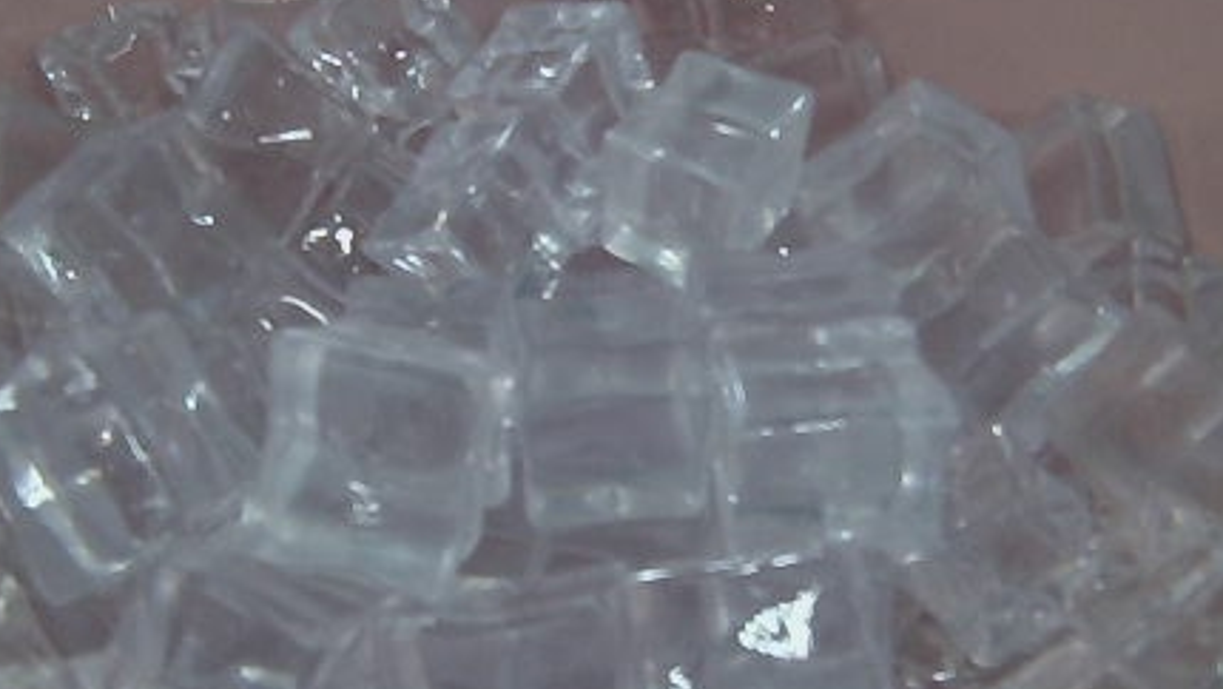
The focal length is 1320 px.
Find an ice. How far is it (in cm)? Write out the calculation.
Position in the image: (695, 169)
Edges: (606, 139), (789, 202)
Apparent size = √((789 - 606)² + (202 - 139)²) = 194 px
Real size ≈ 2.8 cm
Distance from the camera = focal length × real size / apparent size = 1320 × 2.8 / 194 = 19.1 cm
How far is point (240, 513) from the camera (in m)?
0.16
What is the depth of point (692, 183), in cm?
18.8
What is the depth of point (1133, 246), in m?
0.18
